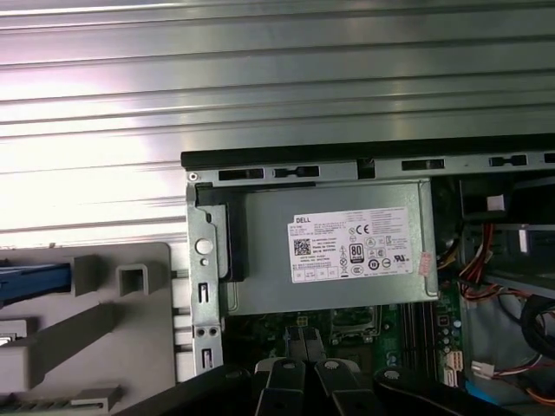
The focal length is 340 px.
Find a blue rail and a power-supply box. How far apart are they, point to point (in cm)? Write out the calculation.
Blue rail: at (35, 281), depth ≈ 27.9 cm
Power-supply box: at (347, 247), depth ≈ 21.7 cm
Difference in the image plane ≈ 24.6 cm
Depth difference = 27.9 − 21.7 = 6.2 cm
Distance = √(difference in the image plane² + depth difference²) = √(24.6² + 6.2²) = 25.4 cm
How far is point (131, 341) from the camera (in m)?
0.36
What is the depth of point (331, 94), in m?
0.38
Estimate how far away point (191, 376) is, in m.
0.37
